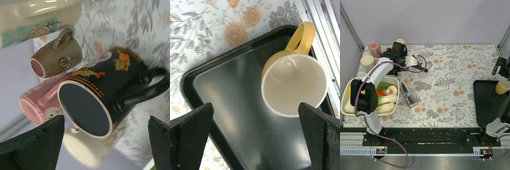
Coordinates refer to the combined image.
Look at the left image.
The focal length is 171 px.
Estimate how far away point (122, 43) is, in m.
0.28
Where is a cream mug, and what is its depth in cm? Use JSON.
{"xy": [90, 145], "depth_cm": 32.1}
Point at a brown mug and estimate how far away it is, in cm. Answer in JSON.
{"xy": [58, 58], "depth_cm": 30.8}
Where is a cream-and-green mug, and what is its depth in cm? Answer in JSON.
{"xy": [18, 16], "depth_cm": 21.0}
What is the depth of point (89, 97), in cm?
21.4
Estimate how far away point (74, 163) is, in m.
0.49
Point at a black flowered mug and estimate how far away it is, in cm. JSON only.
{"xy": [109, 91], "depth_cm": 21.4}
